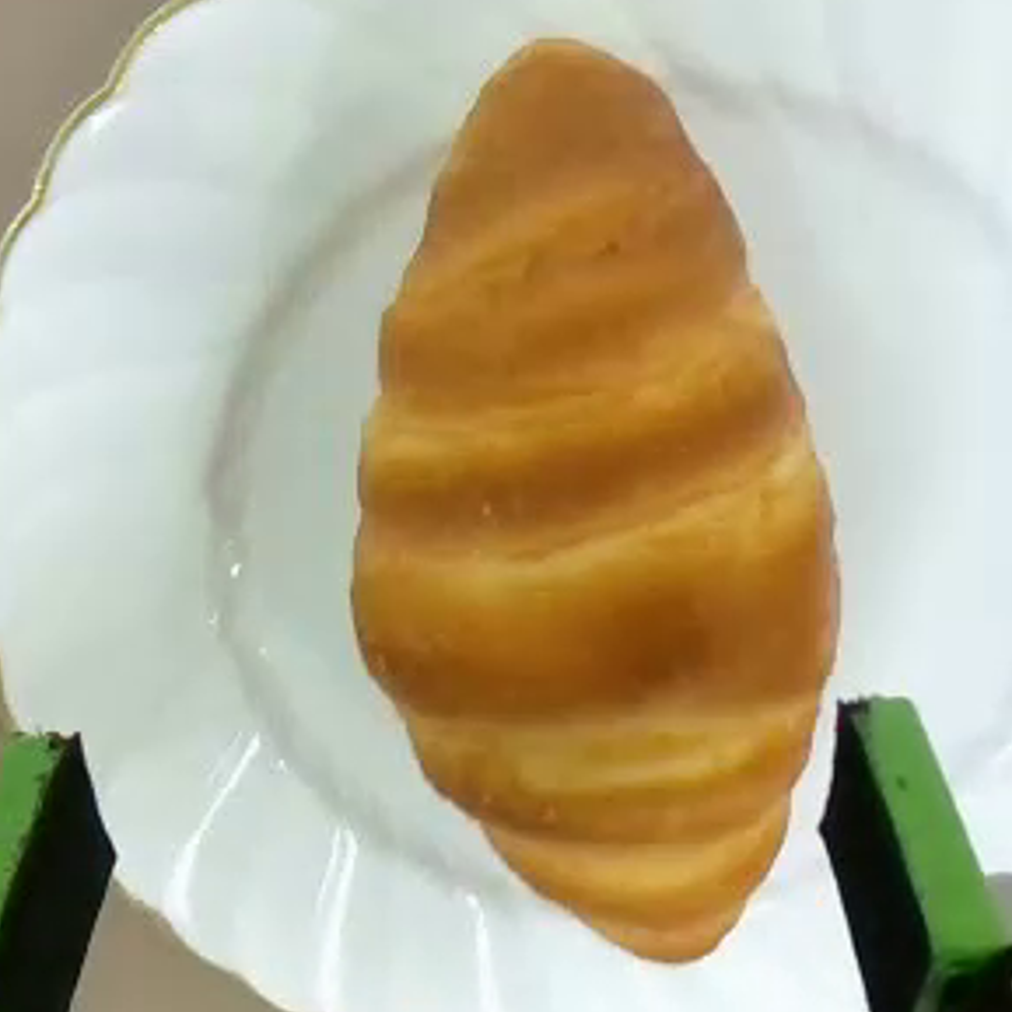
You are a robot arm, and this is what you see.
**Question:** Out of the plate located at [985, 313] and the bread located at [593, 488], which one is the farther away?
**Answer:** The plate is further away.

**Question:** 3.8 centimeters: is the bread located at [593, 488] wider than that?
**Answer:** Yes

